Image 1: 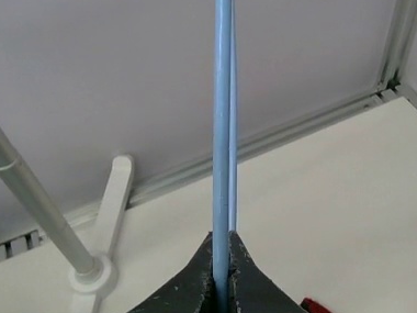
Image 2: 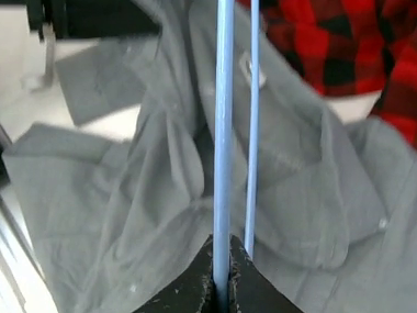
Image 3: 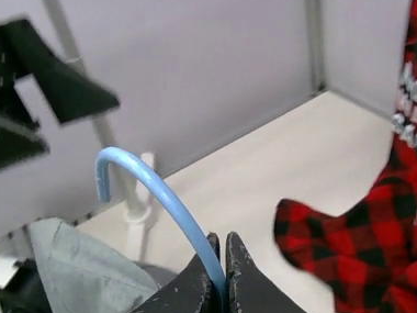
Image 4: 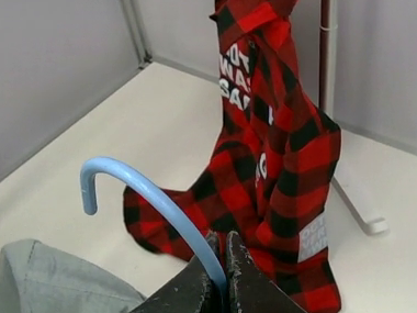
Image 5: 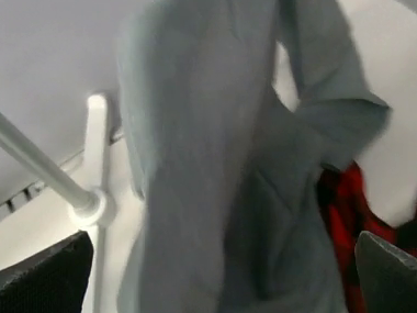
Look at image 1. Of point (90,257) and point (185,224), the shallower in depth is point (90,257).
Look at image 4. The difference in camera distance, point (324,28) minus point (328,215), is -9.4 centimetres.
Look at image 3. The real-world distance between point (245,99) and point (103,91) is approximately 67.7 centimetres.
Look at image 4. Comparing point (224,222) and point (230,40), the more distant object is point (224,222).
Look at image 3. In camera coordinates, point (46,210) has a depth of 89.8 centimetres.
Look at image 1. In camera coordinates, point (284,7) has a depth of 57.1 centimetres.
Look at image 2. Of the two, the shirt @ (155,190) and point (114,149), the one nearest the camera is the shirt @ (155,190).
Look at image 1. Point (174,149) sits 68.1 centimetres from the camera.
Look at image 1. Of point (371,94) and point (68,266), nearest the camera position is point (68,266).
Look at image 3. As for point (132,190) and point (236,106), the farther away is point (236,106).
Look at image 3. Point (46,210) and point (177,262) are 33.8 centimetres apart.
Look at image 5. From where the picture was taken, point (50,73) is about 59.7 centimetres away.
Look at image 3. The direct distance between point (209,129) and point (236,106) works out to 8.3 centimetres.
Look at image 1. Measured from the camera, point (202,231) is 58.0 centimetres away.
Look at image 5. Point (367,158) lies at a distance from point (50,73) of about 43.3 centimetres.
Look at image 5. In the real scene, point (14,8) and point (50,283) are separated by 48.2 centimetres, point to point.
